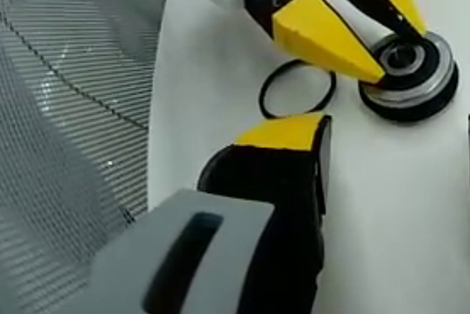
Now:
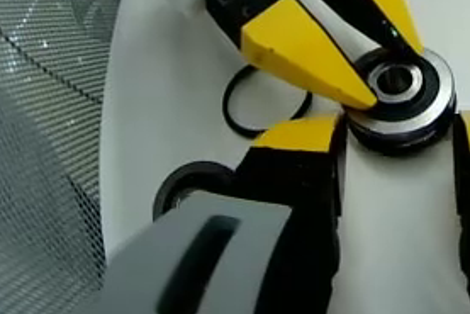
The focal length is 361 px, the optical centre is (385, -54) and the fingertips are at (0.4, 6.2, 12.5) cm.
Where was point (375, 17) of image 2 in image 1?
[383, 5]
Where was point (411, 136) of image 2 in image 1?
[418, 107]
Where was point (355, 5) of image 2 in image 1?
out of view
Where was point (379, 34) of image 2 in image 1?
[388, 20]
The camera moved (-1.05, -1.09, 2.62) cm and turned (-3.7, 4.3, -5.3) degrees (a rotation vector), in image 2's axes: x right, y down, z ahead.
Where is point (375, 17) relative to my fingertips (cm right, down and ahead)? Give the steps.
Same point in image 1: (383, 5)
Lens distortion: small
Corrected for the turn = (383, 5) rotated by (3.7, -4.3, 5.3) degrees = (352, -20)
Disparity in y = -20 − 17 = -37 px
Pixels from centre = -20 − (-54) = 34 px
Depth = (focal length × move down − pixels from centre × move ahead) / disparity = (361 × (-1.09) − 34 × 2.62) / (-37) = (-393.49 − 89.08) / (-37) = -482.57 / (-37) = 13.0 cm
Right of the camera = (x − centre x) × depth / focal length = (375 − 385) × 13.0 / 361 = -0.4 cm
Down from the camera = (y − centre y) × depth / focal length = (17 − (-54)) × 13.0 / 361 = 2.6 cm
From the fingertips = (right, down, depth) − fingertips = (-0.4, 2.6, 13.0) − (0.4, 6.2, 12.5) = (-0.8, -3.6, 0.5) cm
Between the fingers? no
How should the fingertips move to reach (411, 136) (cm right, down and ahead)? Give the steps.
Same point in image 1: (418, 107)
Lens distortion: too large to triangulate
Depth ≈ 10.9 cm
Right of the camera ≈ 0.9 cm
Down from the camera ≈ 6.4 cm
From the fingertips = (right, down, depth) − fingertips = (0.9, 6.4, 10.9) − (0.4, 6.2, 12.5) = (0.5, 0.2, -1.6) cm
Between the fingers? yes
